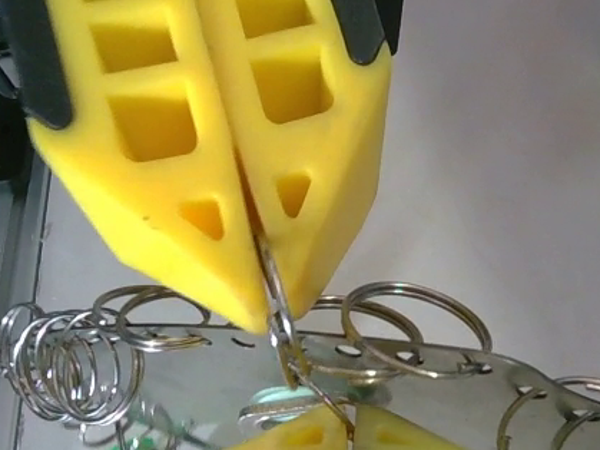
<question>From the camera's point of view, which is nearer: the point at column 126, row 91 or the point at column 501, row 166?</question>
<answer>The point at column 126, row 91.</answer>
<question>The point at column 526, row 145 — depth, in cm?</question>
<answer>36.7 centimetres.</answer>
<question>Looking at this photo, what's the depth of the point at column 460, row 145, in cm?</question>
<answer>36.9 centimetres.</answer>
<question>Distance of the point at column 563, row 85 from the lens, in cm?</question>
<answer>39.9 centimetres.</answer>
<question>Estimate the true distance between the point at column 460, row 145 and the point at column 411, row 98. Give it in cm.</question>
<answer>5.4 centimetres.</answer>
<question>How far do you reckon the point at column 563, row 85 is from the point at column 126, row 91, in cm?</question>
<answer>39.7 centimetres.</answer>
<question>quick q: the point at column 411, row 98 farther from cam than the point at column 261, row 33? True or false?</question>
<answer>True.</answer>
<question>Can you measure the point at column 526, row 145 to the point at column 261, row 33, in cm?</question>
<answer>32.2 centimetres.</answer>
